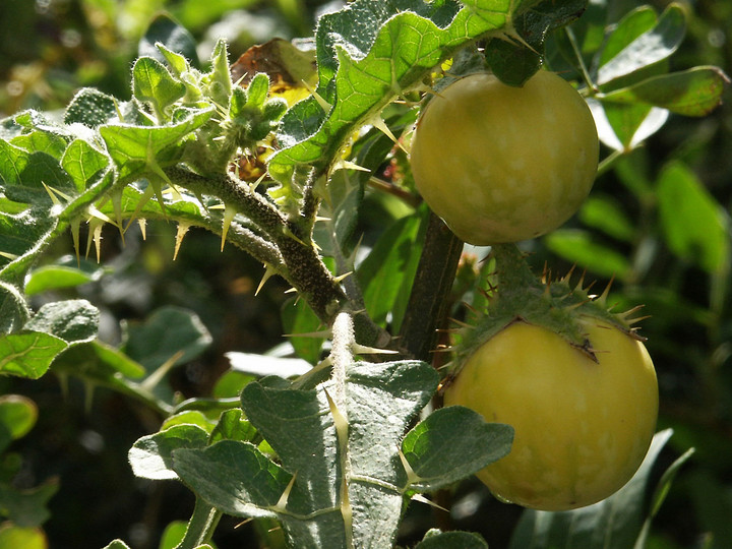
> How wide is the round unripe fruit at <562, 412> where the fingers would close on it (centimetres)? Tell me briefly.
roughly 2.5 cm
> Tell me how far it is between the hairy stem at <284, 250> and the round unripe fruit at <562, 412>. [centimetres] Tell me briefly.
Around 4.2 cm, point to point.
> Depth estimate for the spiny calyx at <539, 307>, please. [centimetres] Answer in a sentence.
I'd say 17.3 cm.
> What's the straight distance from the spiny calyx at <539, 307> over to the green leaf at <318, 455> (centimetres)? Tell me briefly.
4.1 cm
